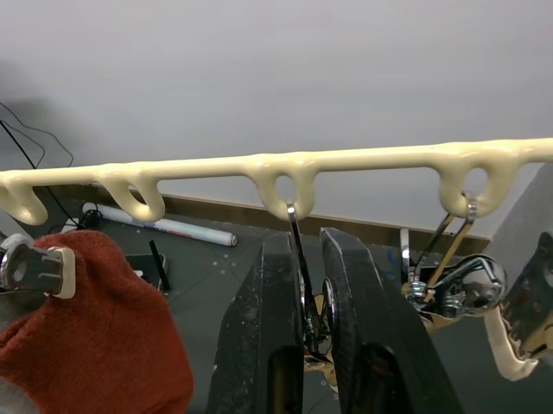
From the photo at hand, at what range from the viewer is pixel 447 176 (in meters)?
0.108

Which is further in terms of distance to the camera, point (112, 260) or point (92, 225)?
point (92, 225)

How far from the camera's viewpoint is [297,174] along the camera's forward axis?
11.2cm

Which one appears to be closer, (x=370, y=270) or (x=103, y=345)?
(x=370, y=270)

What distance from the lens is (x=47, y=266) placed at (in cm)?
13.6

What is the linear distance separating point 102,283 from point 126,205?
4.8 centimetres

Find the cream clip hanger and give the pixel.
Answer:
(363, 159)

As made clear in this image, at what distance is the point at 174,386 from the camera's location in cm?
24.5

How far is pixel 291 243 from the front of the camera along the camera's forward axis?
9.0cm

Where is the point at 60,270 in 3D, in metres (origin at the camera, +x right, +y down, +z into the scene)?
(-0.091, 0.027, 0.142)

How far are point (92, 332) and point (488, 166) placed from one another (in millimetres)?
188

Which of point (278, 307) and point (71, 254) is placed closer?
point (278, 307)

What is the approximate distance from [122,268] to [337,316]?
5.72 inches

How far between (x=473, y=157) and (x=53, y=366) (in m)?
0.194

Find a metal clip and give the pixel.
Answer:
[309, 323]

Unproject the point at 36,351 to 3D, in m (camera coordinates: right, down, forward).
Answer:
(-0.105, 0.063, 0.147)

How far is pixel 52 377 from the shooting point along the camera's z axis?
0.511 ft

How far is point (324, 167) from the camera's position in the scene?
11.2cm

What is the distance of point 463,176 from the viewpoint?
4.23 inches
